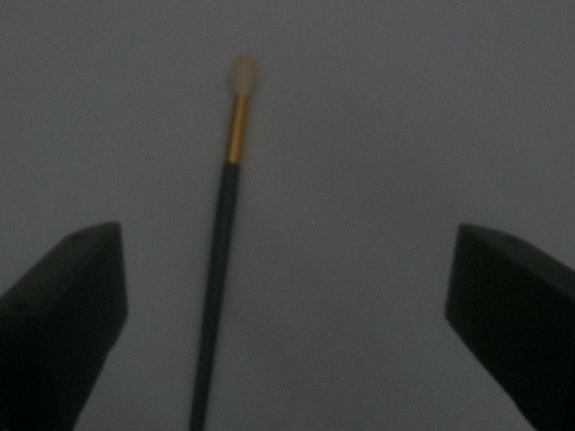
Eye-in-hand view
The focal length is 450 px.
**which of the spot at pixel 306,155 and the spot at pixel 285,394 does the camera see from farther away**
The spot at pixel 306,155 is further.

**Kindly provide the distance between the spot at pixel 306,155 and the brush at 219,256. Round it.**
It comes to 6 centimeters.

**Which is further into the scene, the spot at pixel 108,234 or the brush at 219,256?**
The brush at 219,256, it's more distant.

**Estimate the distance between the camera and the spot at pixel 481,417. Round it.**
The spot at pixel 481,417 sits about 18 centimeters away.

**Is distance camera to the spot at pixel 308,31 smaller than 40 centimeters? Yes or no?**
yes

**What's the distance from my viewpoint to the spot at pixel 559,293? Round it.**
Somewhere near 8 centimeters.

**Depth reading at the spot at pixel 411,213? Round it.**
The spot at pixel 411,213 sits about 20 centimeters away.

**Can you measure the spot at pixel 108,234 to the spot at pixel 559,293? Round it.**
Close to 8 centimeters.

